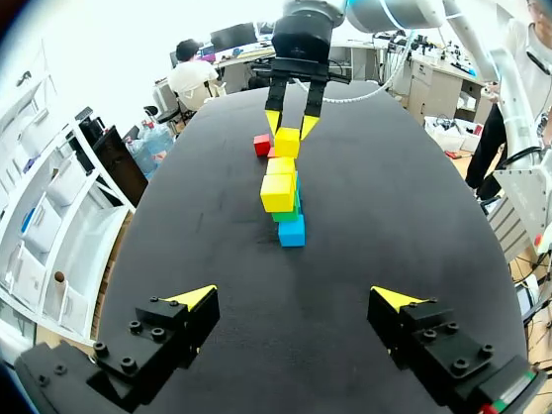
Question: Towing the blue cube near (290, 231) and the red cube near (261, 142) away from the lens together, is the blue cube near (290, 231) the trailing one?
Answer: yes

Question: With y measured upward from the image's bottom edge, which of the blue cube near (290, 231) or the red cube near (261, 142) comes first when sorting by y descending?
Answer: the red cube

